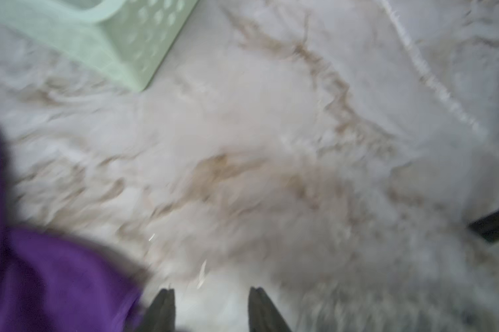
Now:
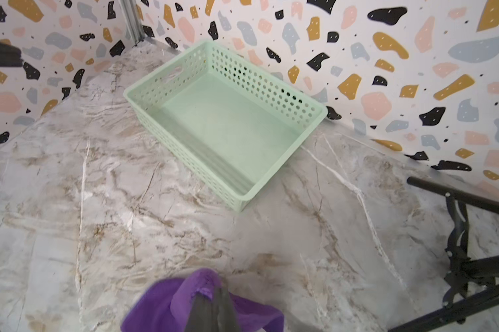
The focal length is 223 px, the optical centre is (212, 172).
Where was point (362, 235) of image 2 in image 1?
[393, 64]
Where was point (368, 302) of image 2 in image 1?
[423, 184]
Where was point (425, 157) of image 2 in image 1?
out of view
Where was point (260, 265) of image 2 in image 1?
[205, 183]
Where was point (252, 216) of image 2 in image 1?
[174, 90]
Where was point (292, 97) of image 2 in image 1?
out of view
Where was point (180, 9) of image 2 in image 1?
out of view
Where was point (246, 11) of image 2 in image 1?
out of view
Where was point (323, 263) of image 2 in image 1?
[328, 139]
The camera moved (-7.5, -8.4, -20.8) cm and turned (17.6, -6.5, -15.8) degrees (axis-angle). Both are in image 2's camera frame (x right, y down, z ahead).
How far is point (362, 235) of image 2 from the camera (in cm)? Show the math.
Same point in image 1: (393, 64)
Lens distortion: small, but non-square pixels can throw off triangulation
Depth ≈ 39.2 cm
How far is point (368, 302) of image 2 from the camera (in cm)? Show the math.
Same point in image 1: (423, 184)
Lens distortion: small, but non-square pixels can throw off triangulation
Depth ≈ 34.4 cm
